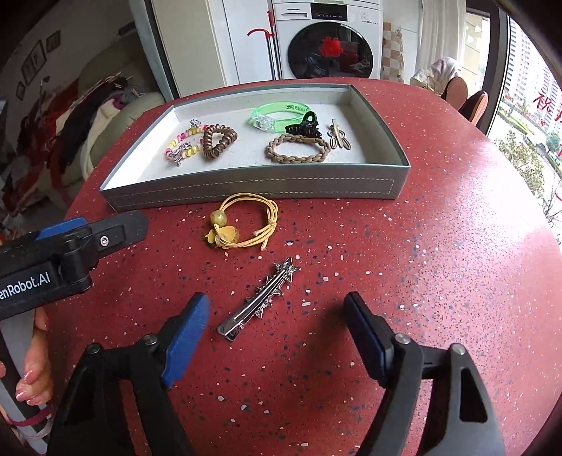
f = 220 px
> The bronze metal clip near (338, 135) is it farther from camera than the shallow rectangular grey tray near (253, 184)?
Yes.
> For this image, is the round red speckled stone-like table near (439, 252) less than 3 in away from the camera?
No.
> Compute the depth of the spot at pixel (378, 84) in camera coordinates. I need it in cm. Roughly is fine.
35 cm from the camera.
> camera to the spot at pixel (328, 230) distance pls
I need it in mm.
Its depth is about 153 mm.
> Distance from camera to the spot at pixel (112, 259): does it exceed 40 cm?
No.
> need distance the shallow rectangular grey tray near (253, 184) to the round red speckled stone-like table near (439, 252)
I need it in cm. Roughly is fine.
Looks like 15 cm.
